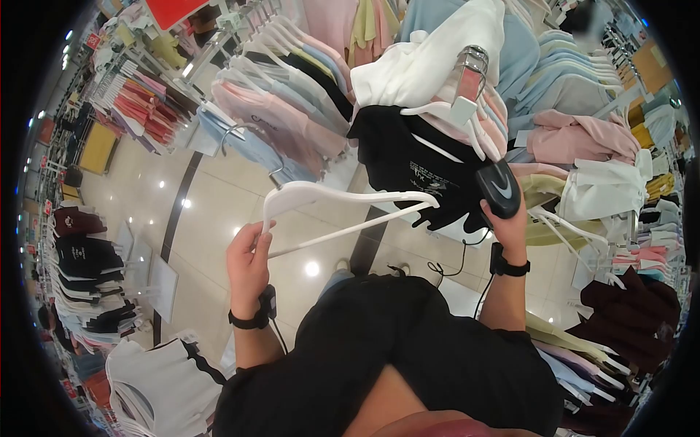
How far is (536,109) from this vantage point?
0.499m

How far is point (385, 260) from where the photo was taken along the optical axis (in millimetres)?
1468

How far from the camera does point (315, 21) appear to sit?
510 mm

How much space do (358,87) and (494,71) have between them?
310mm

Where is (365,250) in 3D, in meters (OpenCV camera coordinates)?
(0.042, 0.235, 1.487)

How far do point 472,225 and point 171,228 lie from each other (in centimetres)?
231.3

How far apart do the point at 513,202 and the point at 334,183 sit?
123.7 cm

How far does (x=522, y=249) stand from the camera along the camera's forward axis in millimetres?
345

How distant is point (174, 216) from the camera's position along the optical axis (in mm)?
1597

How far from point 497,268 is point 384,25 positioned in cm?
71.9

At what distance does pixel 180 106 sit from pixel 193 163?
0.784 m

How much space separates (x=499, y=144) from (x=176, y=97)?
1.763m

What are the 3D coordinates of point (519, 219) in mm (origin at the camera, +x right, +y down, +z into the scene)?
(294, 8, 334)

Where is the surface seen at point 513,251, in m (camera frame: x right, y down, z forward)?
(0.291, 0.068, 0.347)

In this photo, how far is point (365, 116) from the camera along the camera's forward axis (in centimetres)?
49.6

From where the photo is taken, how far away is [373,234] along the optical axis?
58.35 inches

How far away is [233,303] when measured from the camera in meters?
0.313

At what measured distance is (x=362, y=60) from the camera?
66.5cm
